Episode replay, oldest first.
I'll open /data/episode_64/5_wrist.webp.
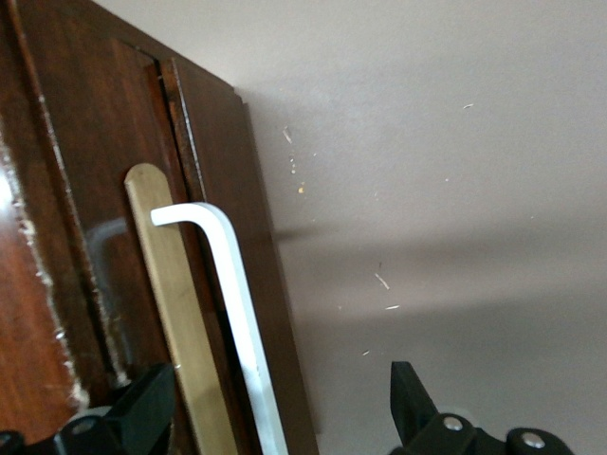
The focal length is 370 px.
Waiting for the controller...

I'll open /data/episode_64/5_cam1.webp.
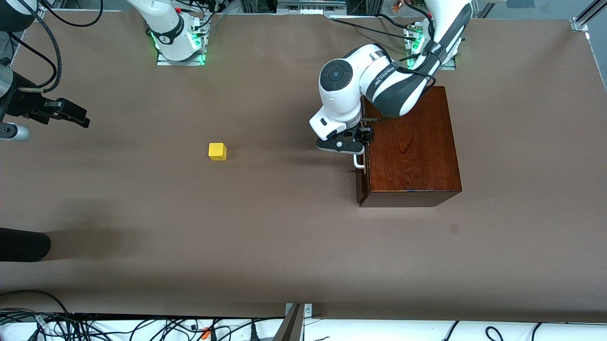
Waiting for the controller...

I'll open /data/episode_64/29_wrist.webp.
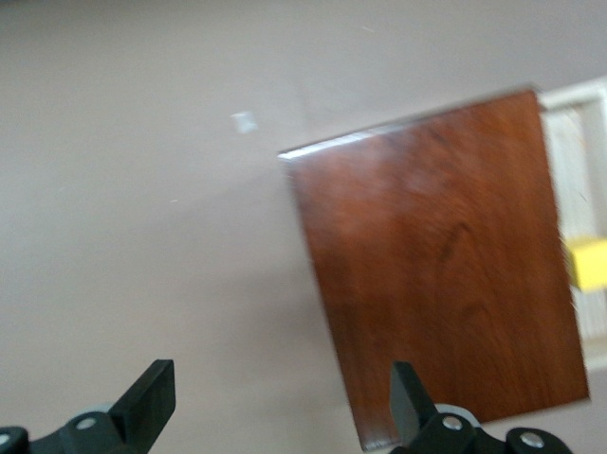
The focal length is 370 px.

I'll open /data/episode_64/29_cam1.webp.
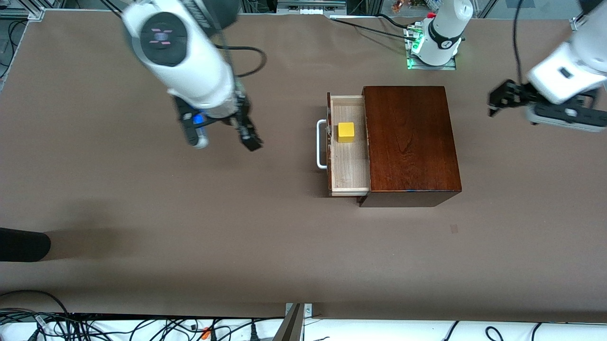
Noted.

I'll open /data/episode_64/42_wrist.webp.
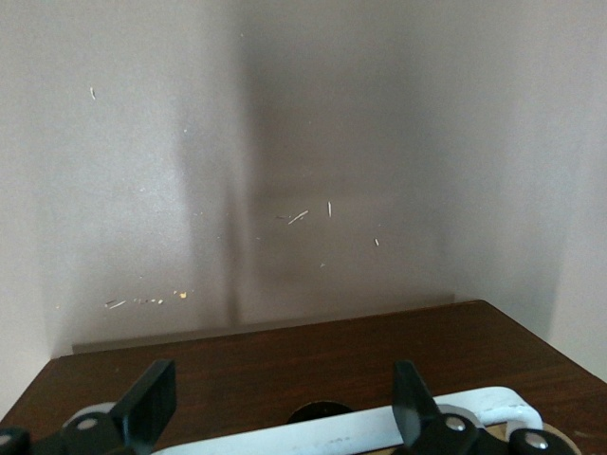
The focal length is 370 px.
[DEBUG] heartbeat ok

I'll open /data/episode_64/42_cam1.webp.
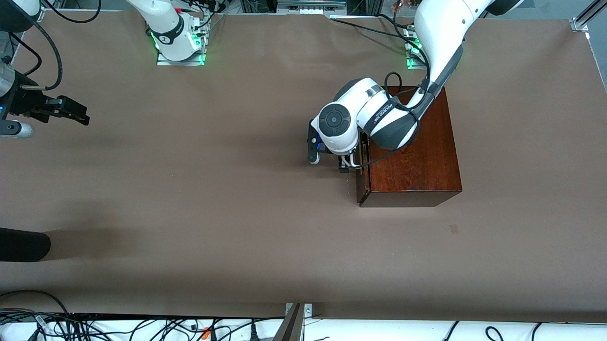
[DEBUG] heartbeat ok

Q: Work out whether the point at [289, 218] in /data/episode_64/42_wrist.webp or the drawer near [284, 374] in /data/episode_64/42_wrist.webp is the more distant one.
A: Farther: the point at [289, 218] in /data/episode_64/42_wrist.webp
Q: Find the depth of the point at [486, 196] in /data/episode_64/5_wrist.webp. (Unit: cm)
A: 27.8 cm or so.
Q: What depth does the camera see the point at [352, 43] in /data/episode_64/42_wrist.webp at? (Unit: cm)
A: Looks like 24.5 cm.
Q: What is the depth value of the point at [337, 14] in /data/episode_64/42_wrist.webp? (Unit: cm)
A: Maybe 23.8 cm.
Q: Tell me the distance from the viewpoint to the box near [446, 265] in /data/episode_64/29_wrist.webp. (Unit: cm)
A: Close to 37.5 cm.
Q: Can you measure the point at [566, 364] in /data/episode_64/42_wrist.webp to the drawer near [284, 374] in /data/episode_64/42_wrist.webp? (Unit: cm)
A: Best guess: 17.5 cm.
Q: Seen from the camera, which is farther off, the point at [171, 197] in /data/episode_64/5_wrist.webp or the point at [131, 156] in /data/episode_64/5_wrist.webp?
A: The point at [171, 197] in /data/episode_64/5_wrist.webp, by depth.
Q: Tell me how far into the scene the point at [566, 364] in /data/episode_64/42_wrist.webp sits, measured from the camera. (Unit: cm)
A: Depth: 22.6 cm.
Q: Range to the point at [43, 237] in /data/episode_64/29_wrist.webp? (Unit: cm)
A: Roughly 59.4 cm.
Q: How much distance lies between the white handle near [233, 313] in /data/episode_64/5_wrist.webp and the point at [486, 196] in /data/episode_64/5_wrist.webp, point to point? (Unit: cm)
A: That's roughly 21.5 cm.
